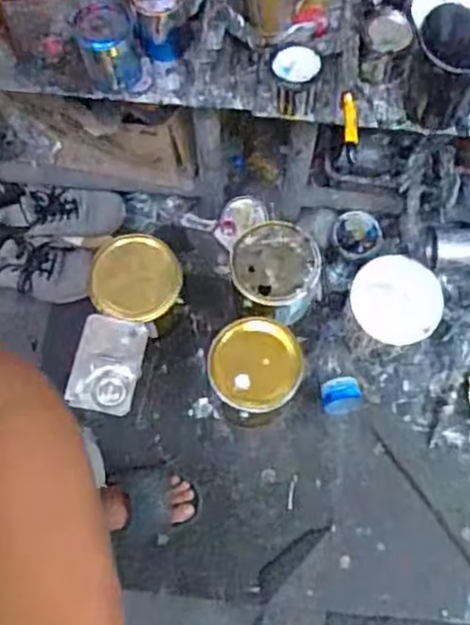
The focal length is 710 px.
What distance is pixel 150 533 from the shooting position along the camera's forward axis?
50.85 inches

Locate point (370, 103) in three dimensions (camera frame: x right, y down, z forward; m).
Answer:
(0.190, -0.295, 0.963)

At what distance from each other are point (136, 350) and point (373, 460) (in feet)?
1.682

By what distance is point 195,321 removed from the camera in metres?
1.428

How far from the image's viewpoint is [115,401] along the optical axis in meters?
1.175

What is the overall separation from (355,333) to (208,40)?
2.232 feet

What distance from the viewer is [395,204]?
1333 mm

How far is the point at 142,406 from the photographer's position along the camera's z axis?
1.361 metres

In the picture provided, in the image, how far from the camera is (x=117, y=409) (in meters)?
1.175

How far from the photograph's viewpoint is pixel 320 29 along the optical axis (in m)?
0.979

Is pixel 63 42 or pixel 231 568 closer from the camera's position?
pixel 63 42

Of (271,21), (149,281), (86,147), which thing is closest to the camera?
(271,21)

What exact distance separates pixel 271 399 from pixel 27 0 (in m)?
0.711

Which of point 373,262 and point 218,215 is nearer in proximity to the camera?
point 373,262

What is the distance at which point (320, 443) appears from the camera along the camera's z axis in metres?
1.382

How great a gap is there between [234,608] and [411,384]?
0.518m

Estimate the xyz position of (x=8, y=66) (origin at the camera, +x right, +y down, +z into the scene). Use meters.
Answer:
(-0.307, -0.335, 0.950)

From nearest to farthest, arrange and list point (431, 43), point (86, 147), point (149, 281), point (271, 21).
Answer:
point (431, 43) < point (271, 21) < point (149, 281) < point (86, 147)

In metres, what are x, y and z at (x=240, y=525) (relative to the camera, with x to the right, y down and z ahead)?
(0.012, 0.385, 1.331)

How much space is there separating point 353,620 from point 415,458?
0.303 m

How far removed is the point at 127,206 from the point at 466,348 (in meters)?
0.746

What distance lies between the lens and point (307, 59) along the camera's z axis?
2.930 feet

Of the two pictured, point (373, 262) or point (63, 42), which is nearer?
point (63, 42)
